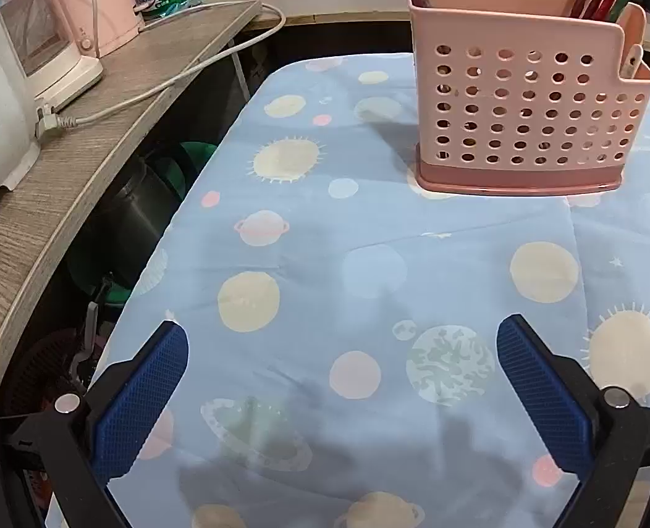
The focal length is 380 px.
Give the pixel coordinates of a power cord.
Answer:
[165, 86]

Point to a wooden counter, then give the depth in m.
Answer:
(29,204), 0.266 m

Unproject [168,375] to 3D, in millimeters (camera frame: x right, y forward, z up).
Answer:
(-44, 98, -33)

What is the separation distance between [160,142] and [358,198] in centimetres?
37.9

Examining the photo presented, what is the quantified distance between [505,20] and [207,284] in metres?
0.262

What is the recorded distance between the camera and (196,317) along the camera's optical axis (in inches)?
10.15

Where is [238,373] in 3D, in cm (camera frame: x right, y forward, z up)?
(-5.4, 23.0, -7.0)

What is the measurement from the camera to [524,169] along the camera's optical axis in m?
0.249

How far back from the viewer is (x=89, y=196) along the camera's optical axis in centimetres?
26.4

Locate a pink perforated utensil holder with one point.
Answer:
(527, 105)

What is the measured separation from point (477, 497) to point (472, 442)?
0.033 metres

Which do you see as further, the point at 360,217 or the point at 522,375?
the point at 360,217

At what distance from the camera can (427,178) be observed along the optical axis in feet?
0.931

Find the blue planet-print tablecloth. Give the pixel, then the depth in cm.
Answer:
(382, 278), 25.1 cm

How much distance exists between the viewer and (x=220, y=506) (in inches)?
7.18

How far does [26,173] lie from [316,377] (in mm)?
350

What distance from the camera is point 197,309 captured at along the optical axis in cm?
26.1

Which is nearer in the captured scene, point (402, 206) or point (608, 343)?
point (608, 343)

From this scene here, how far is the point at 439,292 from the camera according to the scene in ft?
0.776

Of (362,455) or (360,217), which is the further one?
(360,217)

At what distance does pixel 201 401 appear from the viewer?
8.75 inches
